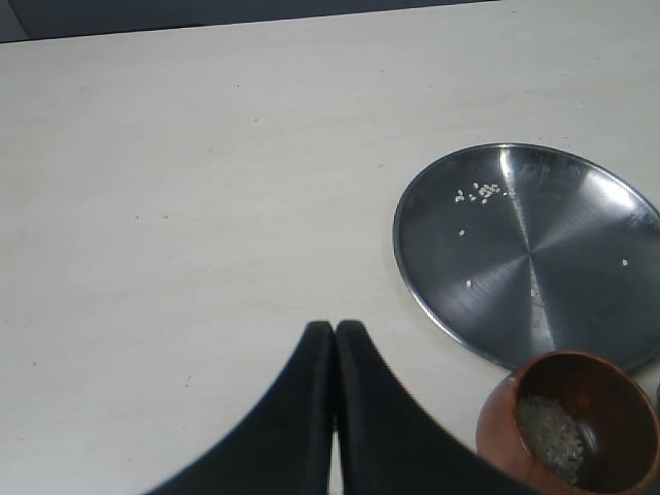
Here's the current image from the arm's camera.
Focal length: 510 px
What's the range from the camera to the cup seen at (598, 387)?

~26.0 centimetres

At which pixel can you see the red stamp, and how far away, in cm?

I don't see the red stamp anywhere in the frame.

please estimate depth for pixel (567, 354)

~24.8 centimetres

